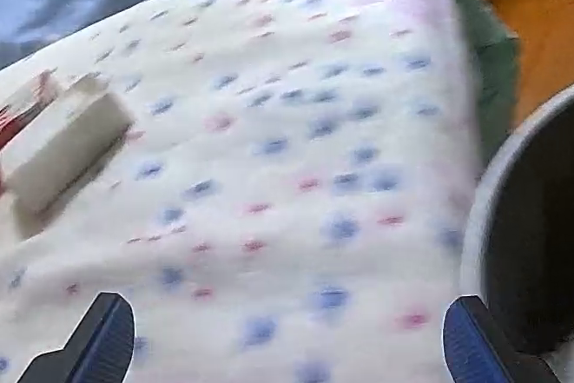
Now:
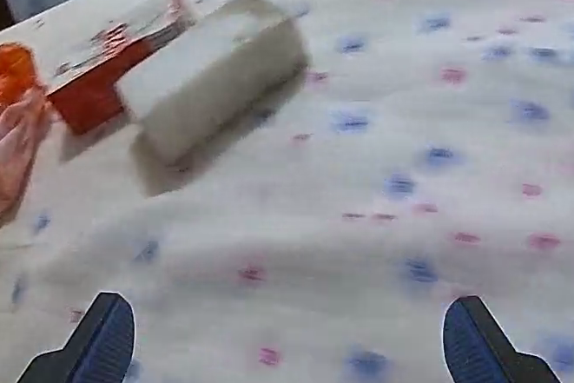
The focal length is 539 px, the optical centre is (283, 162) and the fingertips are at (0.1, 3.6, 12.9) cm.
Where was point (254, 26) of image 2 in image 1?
[83, 103]
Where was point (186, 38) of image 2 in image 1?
[42, 116]
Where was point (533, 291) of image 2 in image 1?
[246, 285]
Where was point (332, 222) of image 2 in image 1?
[121, 246]
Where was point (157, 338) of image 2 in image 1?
[18, 341]
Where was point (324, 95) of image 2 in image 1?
[137, 150]
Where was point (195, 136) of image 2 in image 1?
[51, 192]
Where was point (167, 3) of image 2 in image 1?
[35, 86]
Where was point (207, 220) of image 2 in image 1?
[51, 253]
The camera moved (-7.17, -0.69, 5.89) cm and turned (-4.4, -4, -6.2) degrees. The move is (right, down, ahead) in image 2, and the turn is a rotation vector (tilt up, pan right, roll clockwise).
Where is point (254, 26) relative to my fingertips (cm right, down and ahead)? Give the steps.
Match in image 1: (83, 103)
Lens distortion: too large to triangulate
Estimated depth ≈ 22.2 cm
Right of the camera = (x - centre x) · depth / focal length = (254 - 283) · 22.2 / 539 = -1.2 cm
Down from the camera = (y - centre y) · depth / focal length = (26 - 162) · 22.2 / 539 = -5.6 cm
Offset = (right, down, depth) - fingertips = (-1.2, -5.6, 22.2) - (0.1, 3.6, 12.9) = (-1.3, -9.2, 9.3) cm
Is that point where the fingertips would close? no
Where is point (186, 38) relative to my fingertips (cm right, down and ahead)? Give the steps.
Match in image 1: (42, 116)
Lens distortion: too large to triangulate
Estimated depth ≈ 24.0 cm
Right of the camera ≈ -4.5 cm
Down from the camera ≈ -5.7 cm
Offset = (right, down, depth) - fingertips = (-4.5, -5.7, 24.0) - (0.1, 3.6, 12.9) = (-4.6, -9.3, 11.1) cm
Is that point where the fingertips would close? no
